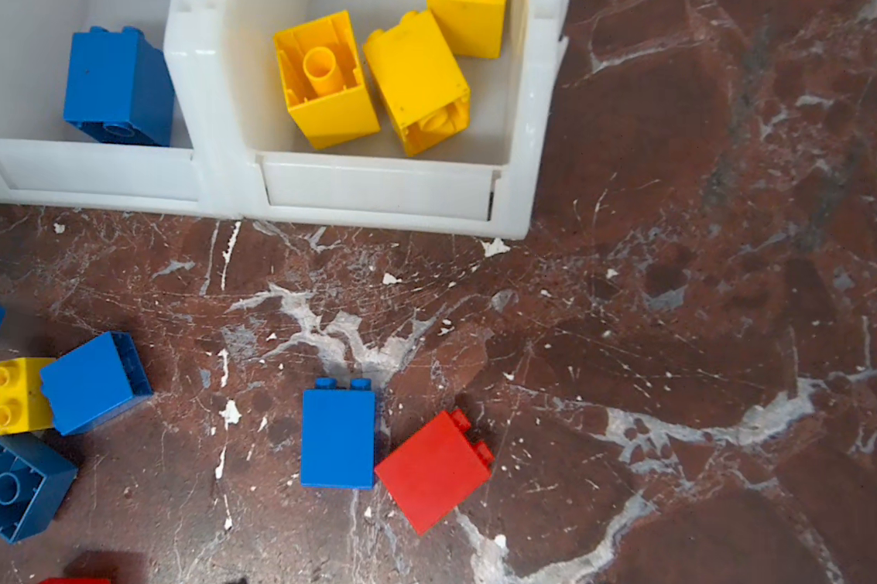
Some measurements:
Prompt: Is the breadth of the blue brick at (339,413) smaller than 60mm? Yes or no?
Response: yes

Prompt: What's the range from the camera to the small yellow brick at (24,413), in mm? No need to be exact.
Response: 237mm

